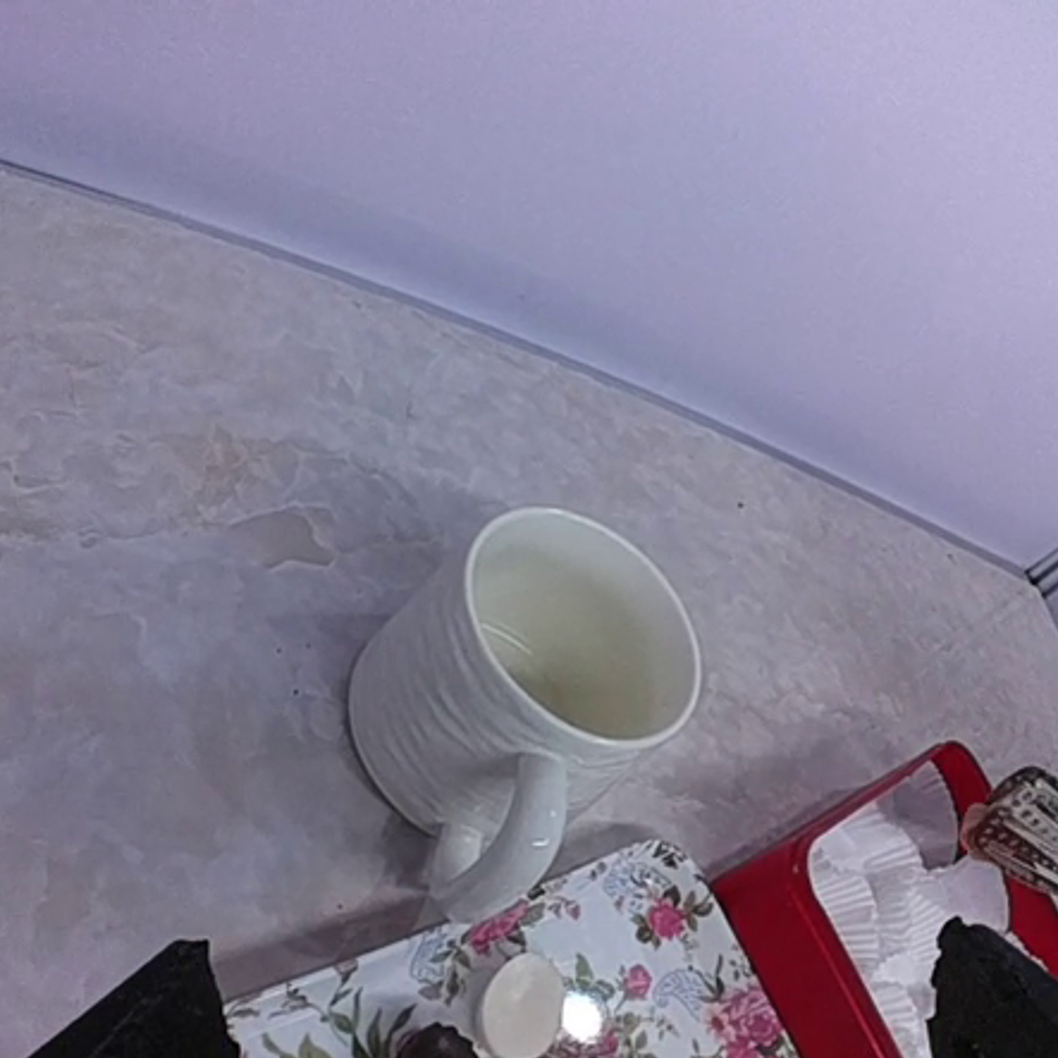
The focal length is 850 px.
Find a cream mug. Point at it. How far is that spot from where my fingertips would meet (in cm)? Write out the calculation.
Where the fingertips would meet: at (578, 992), depth ≈ 9.4 cm
Cream mug: at (500, 727), depth ≈ 23.9 cm
Forward = object depth − fingertip depth = 23.9 − 9.4 = 14.5 cm
Right of the fingertips ≈ -2.1 cm
Down from the fingertips ≈ -0.7 cm
Straight-line distance = √(forward² + right² + down²) = √(14.5² + (-2.1)² + (-0.7)²) = 14.7 cm
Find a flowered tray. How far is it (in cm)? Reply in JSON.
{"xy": [665, 997], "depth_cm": 29.1}
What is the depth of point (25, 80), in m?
0.326
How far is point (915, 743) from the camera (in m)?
0.498
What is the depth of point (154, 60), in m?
0.340
